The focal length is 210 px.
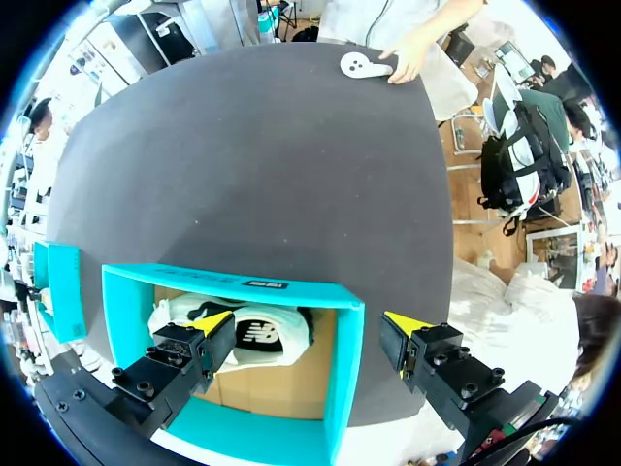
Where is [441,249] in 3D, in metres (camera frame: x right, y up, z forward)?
(0.257, -0.022, 0.336)

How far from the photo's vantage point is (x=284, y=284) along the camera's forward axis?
0.896 feet

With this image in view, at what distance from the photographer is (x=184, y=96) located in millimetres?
371

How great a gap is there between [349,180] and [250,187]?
0.174 m

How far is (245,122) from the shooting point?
358 mm

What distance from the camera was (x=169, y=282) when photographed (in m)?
0.190

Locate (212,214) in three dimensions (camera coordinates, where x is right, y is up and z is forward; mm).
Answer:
(-172, 43, 339)

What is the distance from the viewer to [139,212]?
339 mm

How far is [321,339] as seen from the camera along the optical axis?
0.317m

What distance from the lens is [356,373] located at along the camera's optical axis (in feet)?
0.598

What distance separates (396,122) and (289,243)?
0.337 meters

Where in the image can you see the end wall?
(344, 360)

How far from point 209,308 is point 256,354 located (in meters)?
0.097

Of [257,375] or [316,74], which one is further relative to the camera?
[316,74]

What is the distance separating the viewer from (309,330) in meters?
0.263

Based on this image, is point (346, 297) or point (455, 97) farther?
point (455, 97)

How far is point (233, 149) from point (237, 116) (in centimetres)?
8.3

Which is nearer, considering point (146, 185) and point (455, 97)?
point (146, 185)
